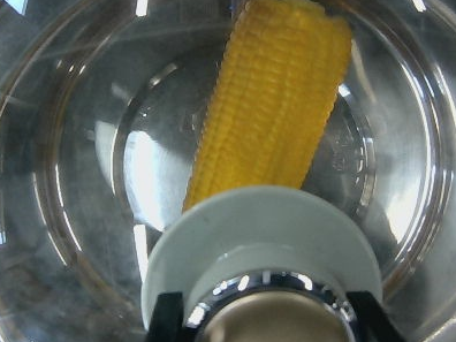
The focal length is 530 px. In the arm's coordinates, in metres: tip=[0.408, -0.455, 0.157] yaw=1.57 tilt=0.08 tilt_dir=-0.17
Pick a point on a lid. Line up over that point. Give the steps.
Lid: at (57, 118)
Where the gripper would land: (265, 320)
Error right in the picture ≈ -0.086 m
Error up in the picture ≈ 0.050 m
Picture right, in the arm's axes = (cos(yaw), sin(yaw)) = (cos(1.57), sin(1.57)) = (0.001, 1.000)
Picture up, in the arm's axes = (-sin(yaw), cos(yaw)) = (-1.000, 0.001)
Move = error right × picture right + error up × picture up = -0.086 × (0.001, 1.000) + 0.050 × (-1.000, 0.001) = (-0.050, -0.086) m
Goal = tip + move = (0.408, -0.455) + (-0.050, -0.086) = (0.358, -0.541) m
Length of the move = √((-0.050)² + (-0.086)²) = 0.099 m
Lined up before moving (within 0.02 m)? 0.099 ≥ 0.02, so no
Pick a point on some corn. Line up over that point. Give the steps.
Corn: at (287, 52)
Where the gripper would land: (265, 320)
Error right in the picture ≈ 0.013 m
Error up in the picture ≈ 0.077 m
Picture right, in the arm's axes = (cos(yaw), sin(yaw)) = (cos(1.57), sin(1.57)) = (0.001, 1.000)
Picture up, in the arm's axes = (-sin(yaw), cos(yaw)) = (-1.000, 0.001)
Move = error right × picture right + error up × picture up = 0.013 × (0.001, 1.000) + 0.077 × (-1.000, 0.001) = (-0.077, 0.013) m
Goal = tip + move = (0.408, -0.455) + (-0.077, 0.013) = (0.331, -0.442) m
Length of the move = √((-0.077)² + 0.013²) = 0.078 m
Lined up before moving (within 0.02 m)? 0.078 ≥ 0.02, so no
